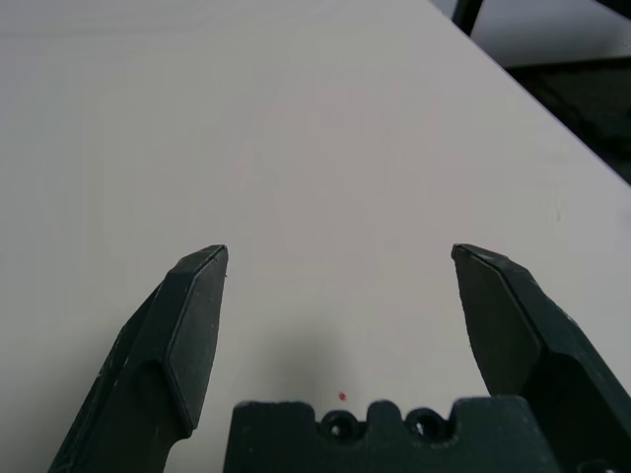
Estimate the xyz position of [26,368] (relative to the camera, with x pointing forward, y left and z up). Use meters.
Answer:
(0.176, 0.128, -0.060)

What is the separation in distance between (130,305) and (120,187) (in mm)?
95

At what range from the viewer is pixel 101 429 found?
0.06 metres

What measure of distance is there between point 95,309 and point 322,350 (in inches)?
4.61

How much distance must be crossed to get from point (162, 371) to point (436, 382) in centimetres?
14.2

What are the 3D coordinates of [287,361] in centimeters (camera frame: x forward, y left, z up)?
(18.3, 1.0, -5.9)

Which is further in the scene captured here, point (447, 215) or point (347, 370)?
point (447, 215)

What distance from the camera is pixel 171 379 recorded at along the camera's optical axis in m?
0.08

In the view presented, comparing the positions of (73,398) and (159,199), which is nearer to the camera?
(73,398)

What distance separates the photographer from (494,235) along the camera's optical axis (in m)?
0.24

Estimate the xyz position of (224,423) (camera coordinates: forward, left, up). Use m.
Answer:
(0.165, 0.036, -0.080)

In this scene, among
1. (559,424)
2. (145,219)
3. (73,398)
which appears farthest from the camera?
(145,219)

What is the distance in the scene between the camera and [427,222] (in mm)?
249

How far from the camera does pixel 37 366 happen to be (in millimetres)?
177

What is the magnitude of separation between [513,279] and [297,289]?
5.14 inches

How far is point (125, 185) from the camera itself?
10.13 inches

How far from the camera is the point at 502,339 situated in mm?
92

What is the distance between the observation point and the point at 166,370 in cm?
7.7

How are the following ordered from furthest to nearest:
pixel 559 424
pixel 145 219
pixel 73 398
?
pixel 145 219
pixel 73 398
pixel 559 424

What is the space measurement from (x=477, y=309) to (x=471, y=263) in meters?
0.01

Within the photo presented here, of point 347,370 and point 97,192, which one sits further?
point 97,192

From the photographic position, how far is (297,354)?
18.6 cm

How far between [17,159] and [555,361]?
0.33 metres
